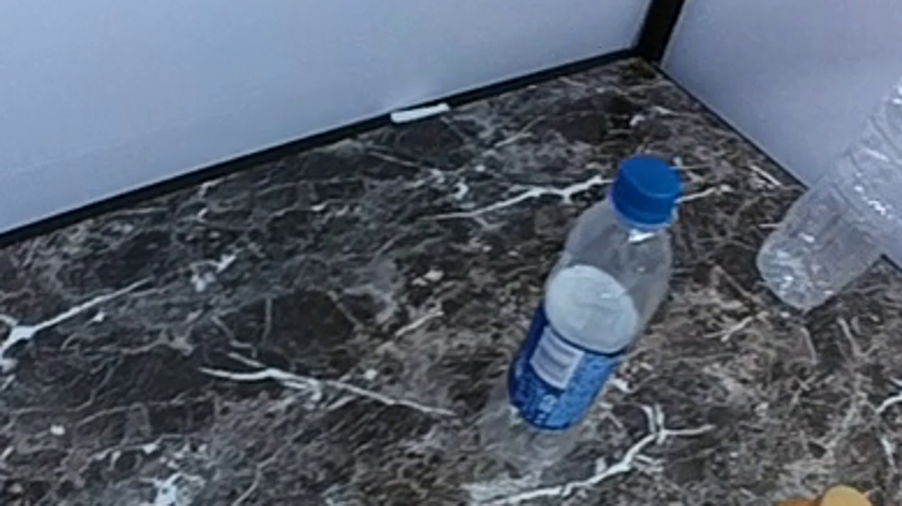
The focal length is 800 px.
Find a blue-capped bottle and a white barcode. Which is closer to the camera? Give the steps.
Blue-capped bottle: pixel (609, 278), depth ≈ 36.6 cm
White barcode: pixel (558, 359), depth ≈ 40.5 cm
Comparison: 36.6 < 40.5
Answer: blue-capped bottle
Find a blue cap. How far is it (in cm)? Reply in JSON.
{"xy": [651, 185], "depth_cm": 34.6}
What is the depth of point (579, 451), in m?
0.510
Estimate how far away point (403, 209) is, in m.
0.658
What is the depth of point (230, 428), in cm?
48.3
